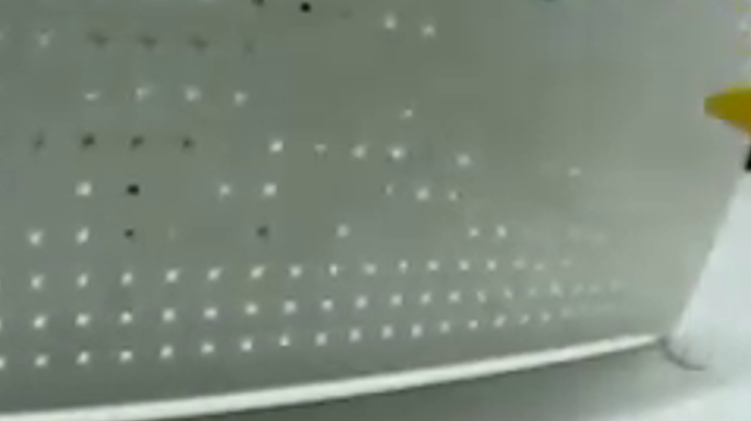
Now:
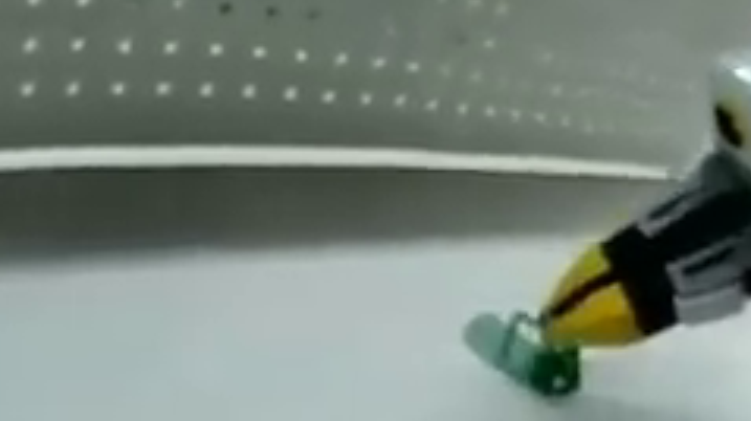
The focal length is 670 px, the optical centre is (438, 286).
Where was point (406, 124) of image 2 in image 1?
[396, 351]
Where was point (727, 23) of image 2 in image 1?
[689, 186]
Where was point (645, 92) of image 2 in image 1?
[620, 271]
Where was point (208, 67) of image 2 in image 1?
[205, 327]
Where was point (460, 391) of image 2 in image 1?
out of view
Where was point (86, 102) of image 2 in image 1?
[96, 368]
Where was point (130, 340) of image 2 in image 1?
out of view
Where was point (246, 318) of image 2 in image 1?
out of view
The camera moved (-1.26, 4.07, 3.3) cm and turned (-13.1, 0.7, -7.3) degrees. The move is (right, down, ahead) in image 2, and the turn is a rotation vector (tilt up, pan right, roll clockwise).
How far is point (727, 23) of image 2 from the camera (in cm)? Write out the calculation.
Same point in image 1: (689, 186)
Lens distortion: too large to triangulate
Depth ≈ 52.3 cm
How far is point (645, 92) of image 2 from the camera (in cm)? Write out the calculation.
Same point in image 1: (620, 271)
Lens distortion: too large to triangulate
Depth ≈ 53.8 cm
